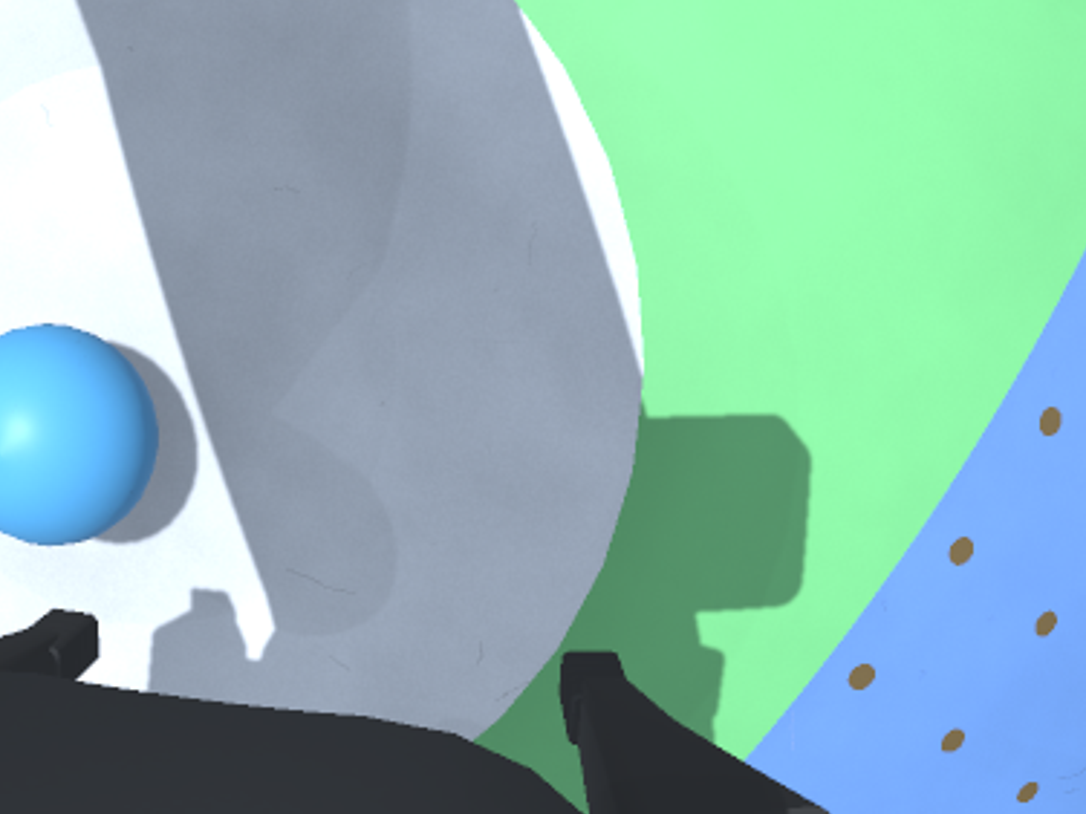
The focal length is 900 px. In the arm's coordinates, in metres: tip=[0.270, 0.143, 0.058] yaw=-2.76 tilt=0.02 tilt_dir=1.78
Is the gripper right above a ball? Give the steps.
Ball: pixel (50, 434)
Where the gripper would land: (364, 553)
Gap right in the picture ≈ -0.050 m
Gap up in the picture ≈ 0.029 m
Picture right, in the arm's axes = (cos(yaw), sin(yaw)) = (cos(-2.76), sin(-2.76)) = (-0.928, -0.372)
Picture up, in the arm's axes = (-sin(yaw), cos(yaw)) = (0.372, -0.928)
Move = gap right × picture right + gap up × picture up = -0.050 × (-0.928, -0.372) + 0.029 × (0.372, -0.928) = (0.057, -0.008) m
New position = tip + move = (0.270, 0.143) + (0.057, -0.008) = (0.327, 0.135) m
Length of the move = √(0.057² + (-0.008)²) = 0.058 m
Lined up (within 0.02 m)? 0.058 ≥ 0.02, so no
